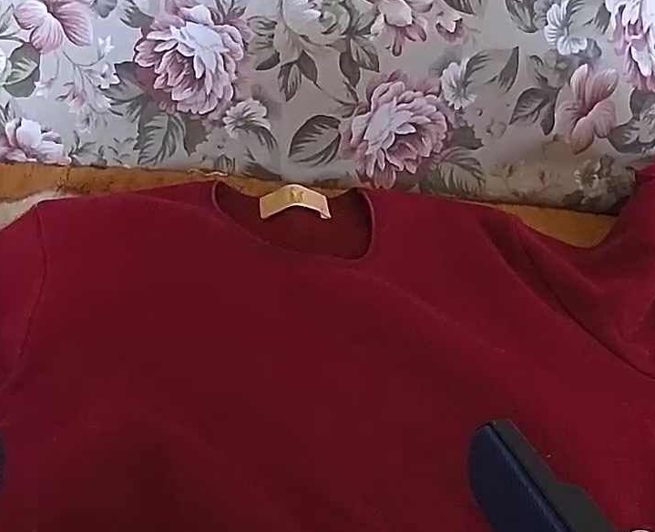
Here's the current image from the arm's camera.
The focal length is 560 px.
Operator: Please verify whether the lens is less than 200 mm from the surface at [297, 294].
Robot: Nope.
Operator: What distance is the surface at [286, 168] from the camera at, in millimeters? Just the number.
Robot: 414
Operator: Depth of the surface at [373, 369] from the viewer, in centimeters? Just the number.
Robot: 26.0
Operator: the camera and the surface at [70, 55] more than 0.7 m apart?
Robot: Nope.
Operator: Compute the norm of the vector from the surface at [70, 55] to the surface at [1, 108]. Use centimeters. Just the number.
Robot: 7.5
